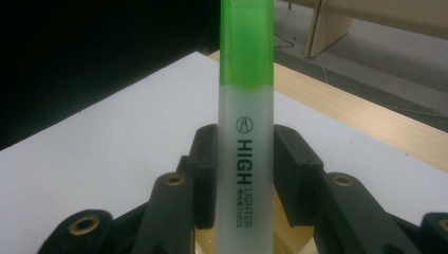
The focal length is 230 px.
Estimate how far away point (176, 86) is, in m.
0.396
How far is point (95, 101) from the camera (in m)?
0.421
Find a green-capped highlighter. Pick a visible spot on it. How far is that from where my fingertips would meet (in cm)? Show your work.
Where the fingertips would meet: at (241, 140), depth ~ 11.2 cm
Green-capped highlighter: at (246, 71), depth ~ 8.3 cm
Ahead = object depth - fingertip depth = 8.3 - 11.2 = -2.9 cm
Right of the fingertips ~ 0.0 cm
Down from the fingertips ~ -2.7 cm
Straight-line distance = sqrt(ahead**2 + right**2 + down**2) = sqrt((-2.9)**2 + 0.0**2 + (-2.7)**2) = 4.0 cm
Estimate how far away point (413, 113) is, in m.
1.379
